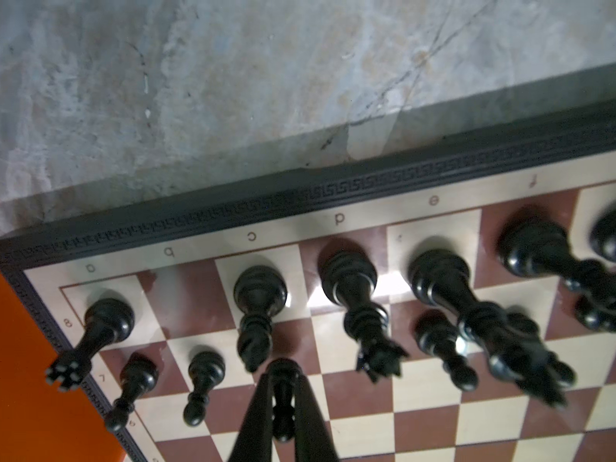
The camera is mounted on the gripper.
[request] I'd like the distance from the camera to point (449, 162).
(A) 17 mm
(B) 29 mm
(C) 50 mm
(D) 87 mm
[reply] (D) 87 mm
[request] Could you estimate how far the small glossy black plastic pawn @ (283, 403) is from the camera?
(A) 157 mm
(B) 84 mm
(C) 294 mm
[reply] (B) 84 mm
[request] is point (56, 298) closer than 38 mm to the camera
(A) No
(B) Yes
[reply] (A) No
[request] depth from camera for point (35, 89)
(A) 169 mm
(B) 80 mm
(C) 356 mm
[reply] (B) 80 mm
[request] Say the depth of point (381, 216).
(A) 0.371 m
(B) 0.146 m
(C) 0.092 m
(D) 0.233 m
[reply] (C) 0.092 m
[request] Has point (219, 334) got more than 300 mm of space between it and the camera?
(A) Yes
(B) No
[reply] (B) No
